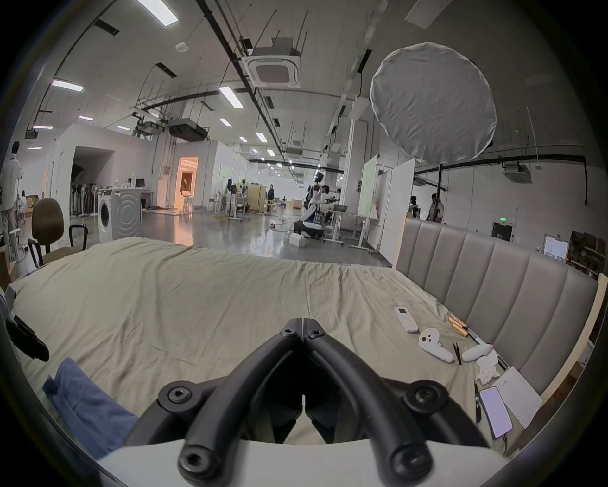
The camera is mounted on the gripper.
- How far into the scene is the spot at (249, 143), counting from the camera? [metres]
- 6.942 metres
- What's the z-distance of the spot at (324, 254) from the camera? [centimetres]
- 309.8 centimetres
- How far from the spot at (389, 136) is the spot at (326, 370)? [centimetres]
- 139.4 centimetres
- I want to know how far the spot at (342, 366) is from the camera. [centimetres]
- 6.2 centimetres
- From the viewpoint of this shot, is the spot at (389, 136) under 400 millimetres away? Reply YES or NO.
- NO
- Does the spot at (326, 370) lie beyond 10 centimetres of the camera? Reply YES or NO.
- NO
